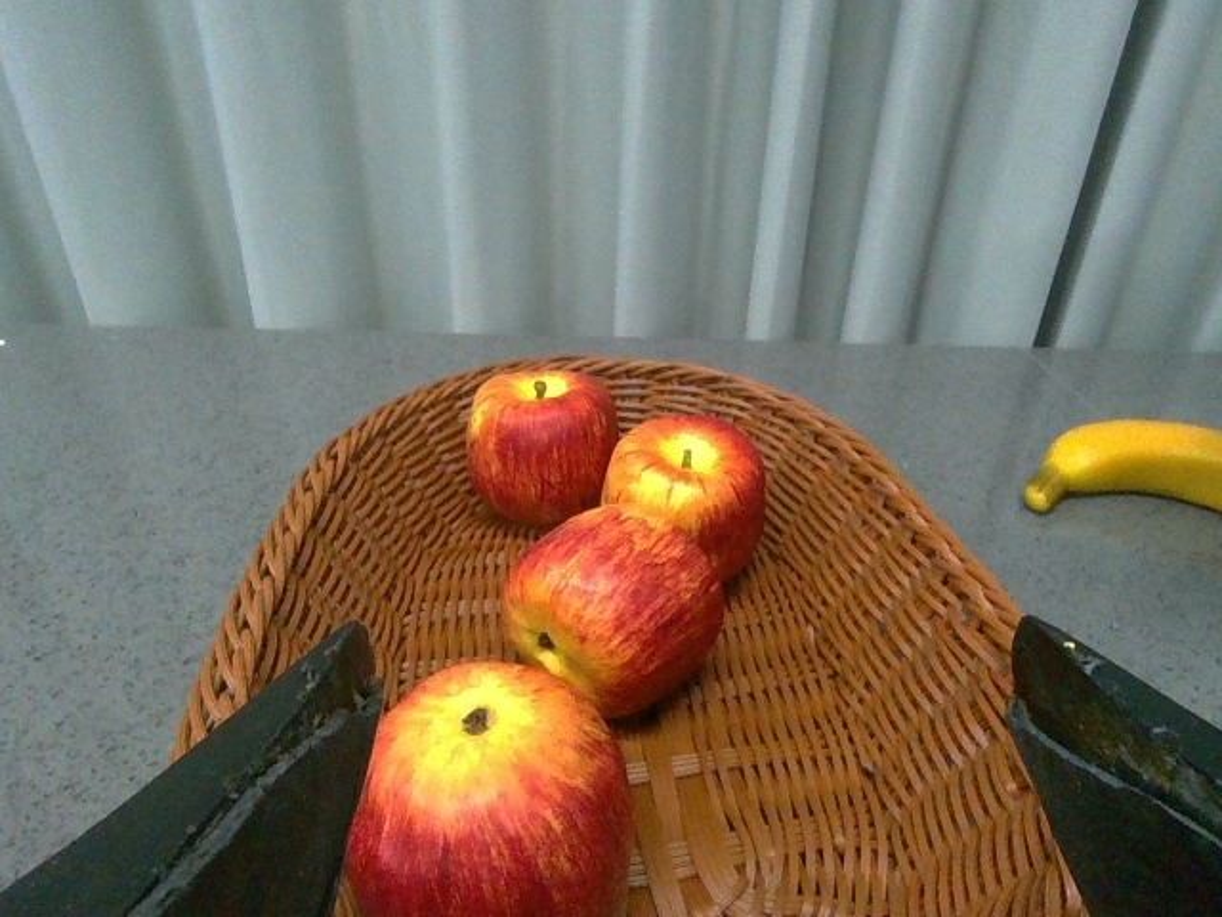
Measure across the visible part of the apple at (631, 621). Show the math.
Actual size ~ 6.5 cm
Edge pixels: (546, 536), (686, 676)
Size in pixels = sqrt((686 - 546)**2 + (676 - 536)**2) = 198 px
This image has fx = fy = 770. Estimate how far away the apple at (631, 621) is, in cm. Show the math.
Distance = focal length * actual size / size in pixels = 770 * 6.5 / 198 = 25.3 cm
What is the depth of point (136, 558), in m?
0.359
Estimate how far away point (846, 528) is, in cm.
30.9
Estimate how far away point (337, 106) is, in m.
0.573
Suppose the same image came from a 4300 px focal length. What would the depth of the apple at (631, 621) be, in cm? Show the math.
Distance = focal length * actual size / size in pixels = 4300 * 6.5 / 198 = 141.2 cm
